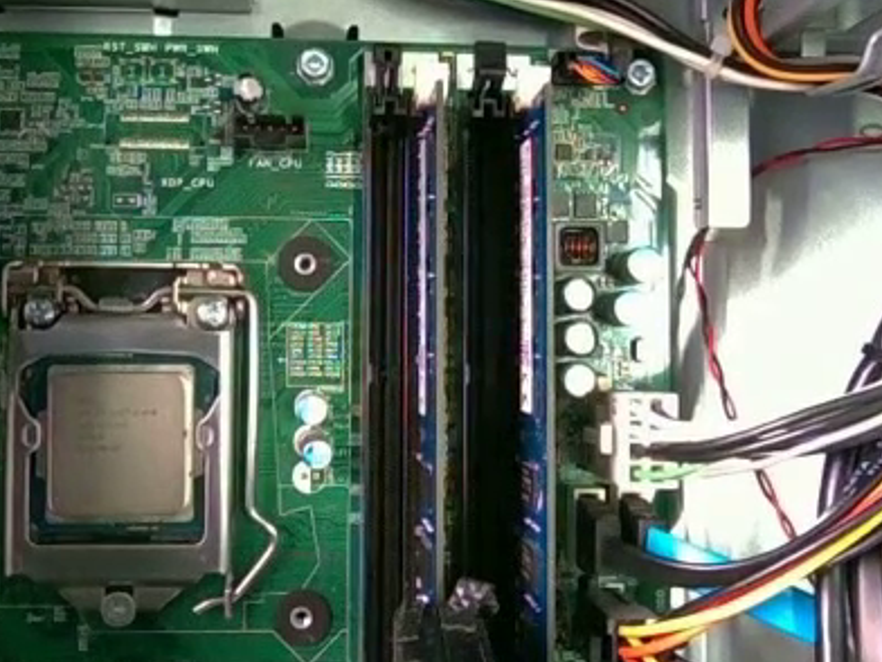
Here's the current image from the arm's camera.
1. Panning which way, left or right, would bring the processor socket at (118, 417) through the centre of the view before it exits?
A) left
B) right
A
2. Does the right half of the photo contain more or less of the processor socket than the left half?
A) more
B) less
B
